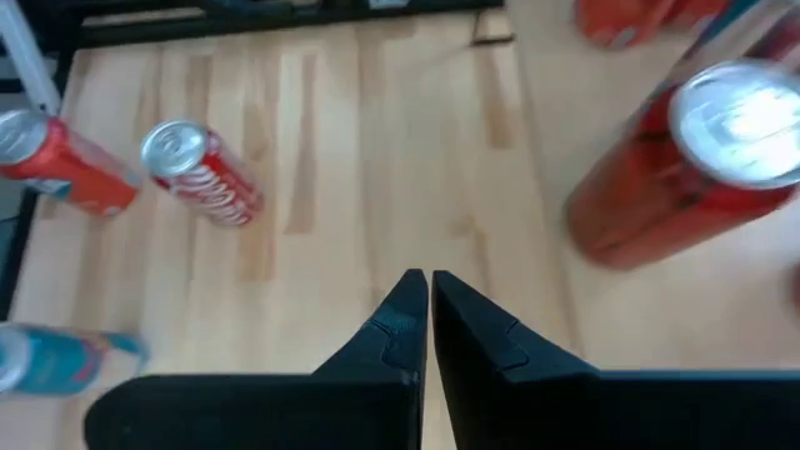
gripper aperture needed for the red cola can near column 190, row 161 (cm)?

6.0 cm

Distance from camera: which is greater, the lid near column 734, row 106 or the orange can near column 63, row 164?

the orange can

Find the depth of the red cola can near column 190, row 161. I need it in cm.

32.7 cm

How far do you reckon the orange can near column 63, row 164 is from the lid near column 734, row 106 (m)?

0.478 m

